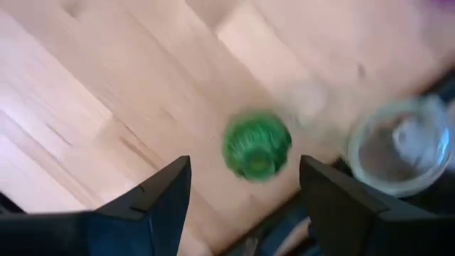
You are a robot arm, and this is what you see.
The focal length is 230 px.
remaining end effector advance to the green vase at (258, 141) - 3.2 inches
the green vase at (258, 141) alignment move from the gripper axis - 0.6 inches right and 0.9 inches down
